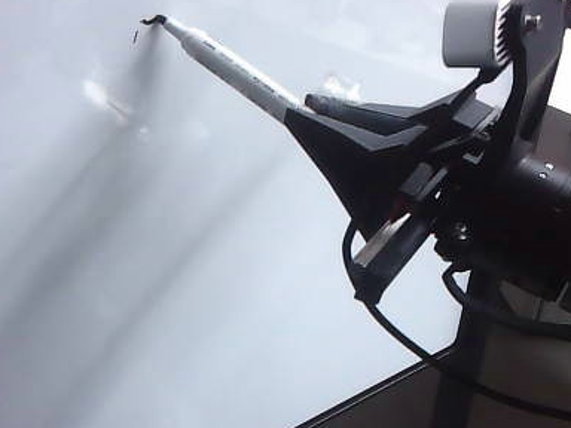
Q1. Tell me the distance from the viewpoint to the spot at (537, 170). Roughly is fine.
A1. Approximately 12in.

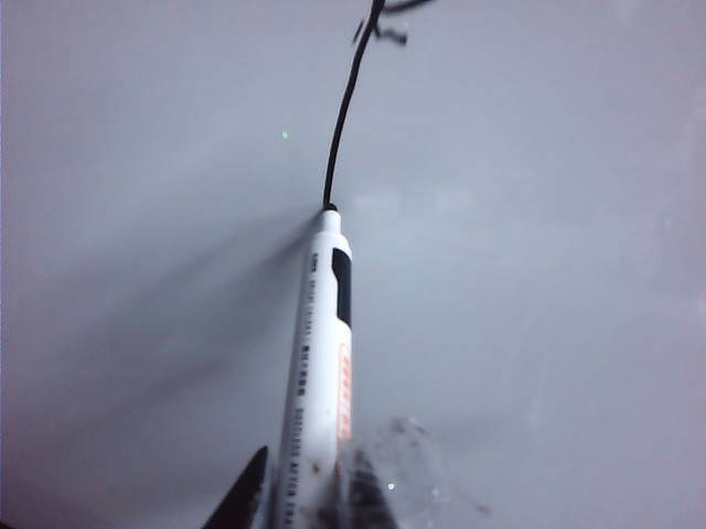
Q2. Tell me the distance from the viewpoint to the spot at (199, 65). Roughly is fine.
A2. Approximately 7in.

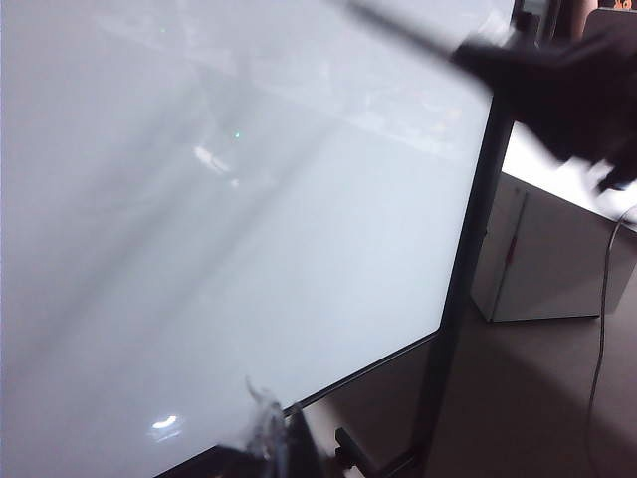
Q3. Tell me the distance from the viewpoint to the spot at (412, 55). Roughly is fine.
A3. Approximately 18in.

